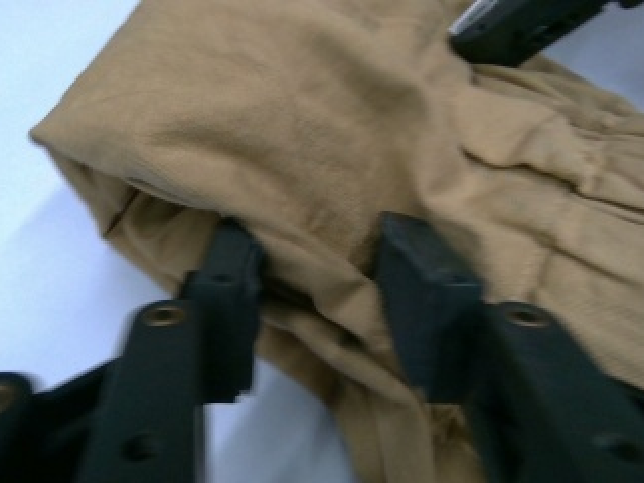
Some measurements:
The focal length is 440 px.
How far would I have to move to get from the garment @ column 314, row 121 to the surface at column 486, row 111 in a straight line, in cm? 8.0 centimetres.
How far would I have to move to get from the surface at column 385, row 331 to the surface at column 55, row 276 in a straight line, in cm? 10.2 centimetres.
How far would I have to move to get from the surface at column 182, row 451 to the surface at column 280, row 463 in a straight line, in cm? 7.6 centimetres.
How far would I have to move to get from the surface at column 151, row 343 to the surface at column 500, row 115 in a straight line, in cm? 13.8 centimetres.
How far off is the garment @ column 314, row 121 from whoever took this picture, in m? 0.102 metres.
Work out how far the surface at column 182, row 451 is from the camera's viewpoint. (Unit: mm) 47 millimetres.
